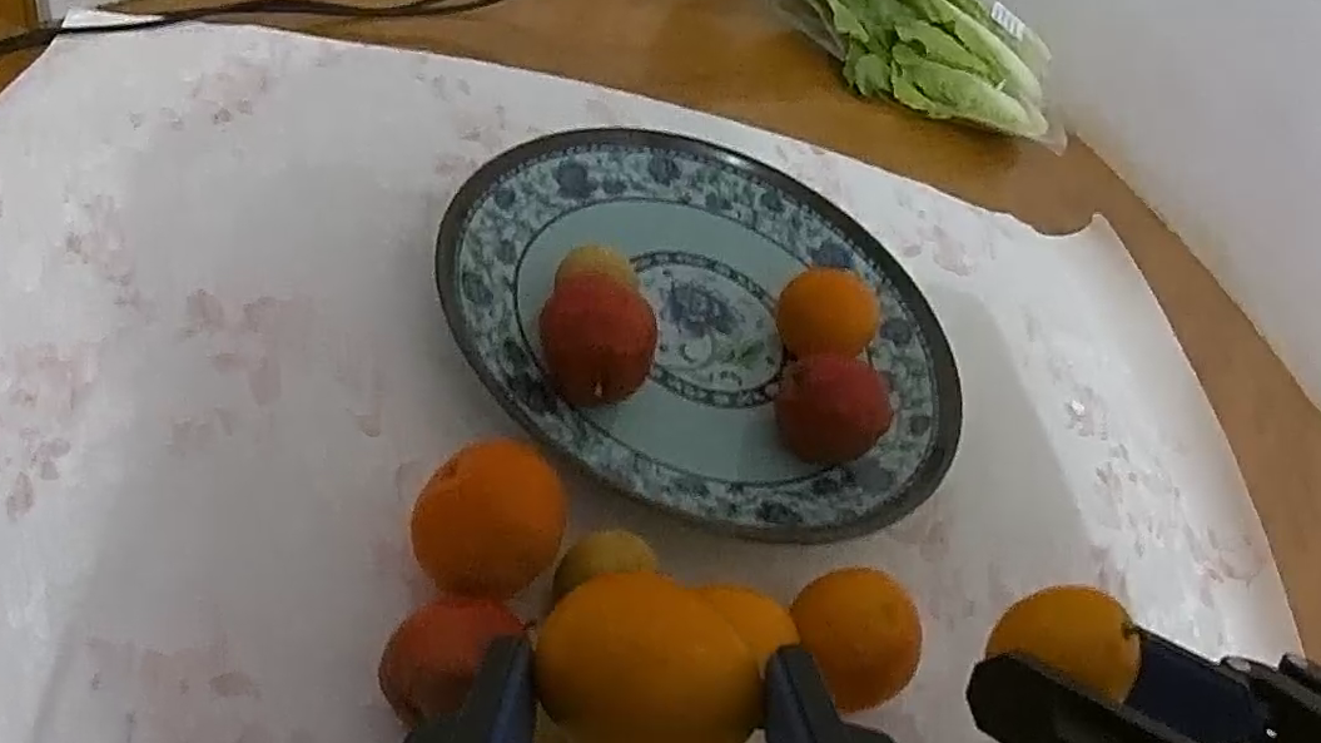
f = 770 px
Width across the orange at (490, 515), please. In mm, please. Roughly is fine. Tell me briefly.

Maybe 35 millimetres.

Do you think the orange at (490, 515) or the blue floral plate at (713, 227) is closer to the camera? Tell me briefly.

That's the orange.

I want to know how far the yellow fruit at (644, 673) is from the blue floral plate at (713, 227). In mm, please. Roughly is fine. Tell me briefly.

It comes to 206 millimetres.

